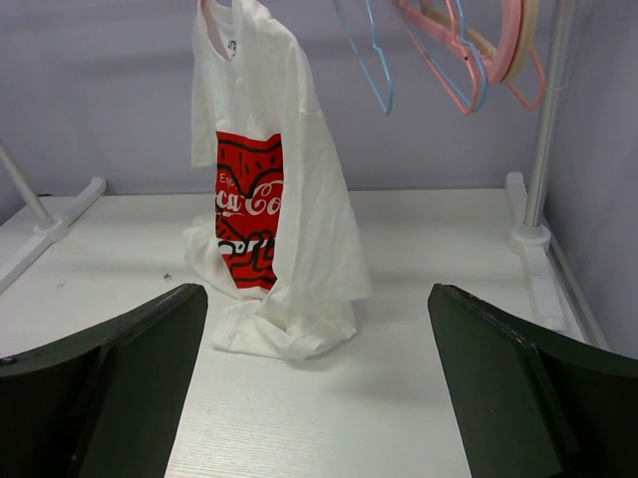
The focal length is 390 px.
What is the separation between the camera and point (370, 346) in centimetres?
51.6

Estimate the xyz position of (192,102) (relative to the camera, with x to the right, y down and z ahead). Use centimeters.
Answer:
(-22.6, -25.0, 72.1)

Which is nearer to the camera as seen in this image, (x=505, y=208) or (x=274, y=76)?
(x=274, y=76)

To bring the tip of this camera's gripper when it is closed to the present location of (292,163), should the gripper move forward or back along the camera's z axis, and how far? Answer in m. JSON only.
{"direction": "forward", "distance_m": 0.235}

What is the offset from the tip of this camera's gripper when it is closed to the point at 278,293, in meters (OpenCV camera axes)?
(-0.049, 0.053, 0.371)

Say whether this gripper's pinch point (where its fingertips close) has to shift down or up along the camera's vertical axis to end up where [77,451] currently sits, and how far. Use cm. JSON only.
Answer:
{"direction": "down", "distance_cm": 1.9}

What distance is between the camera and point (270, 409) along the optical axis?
0.464 meters

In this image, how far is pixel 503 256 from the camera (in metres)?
0.616

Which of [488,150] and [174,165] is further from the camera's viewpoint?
[174,165]

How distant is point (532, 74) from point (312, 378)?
61.1 cm

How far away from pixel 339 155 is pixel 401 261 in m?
0.285

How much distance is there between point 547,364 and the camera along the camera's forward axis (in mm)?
73

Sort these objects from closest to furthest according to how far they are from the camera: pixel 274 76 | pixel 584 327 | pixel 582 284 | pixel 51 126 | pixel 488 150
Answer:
pixel 274 76
pixel 584 327
pixel 582 284
pixel 488 150
pixel 51 126

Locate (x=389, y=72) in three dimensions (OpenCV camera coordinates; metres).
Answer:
(0.130, -0.292, 0.691)

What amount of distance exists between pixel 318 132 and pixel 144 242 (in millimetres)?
539

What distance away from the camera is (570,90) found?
0.641 metres

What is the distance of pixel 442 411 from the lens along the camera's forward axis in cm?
43.8

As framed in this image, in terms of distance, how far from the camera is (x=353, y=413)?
448mm

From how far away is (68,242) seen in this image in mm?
790

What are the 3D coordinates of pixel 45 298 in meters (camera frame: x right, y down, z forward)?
(-0.465, 0.105, 0.668)

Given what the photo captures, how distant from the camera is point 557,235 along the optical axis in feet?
2.270

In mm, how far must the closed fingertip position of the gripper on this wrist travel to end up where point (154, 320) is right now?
62

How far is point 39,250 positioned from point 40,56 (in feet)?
1.266

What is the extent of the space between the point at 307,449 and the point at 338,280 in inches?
7.34

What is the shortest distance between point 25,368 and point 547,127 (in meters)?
0.574

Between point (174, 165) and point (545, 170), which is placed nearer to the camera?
point (545, 170)

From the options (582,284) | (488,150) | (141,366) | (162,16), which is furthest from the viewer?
(488,150)
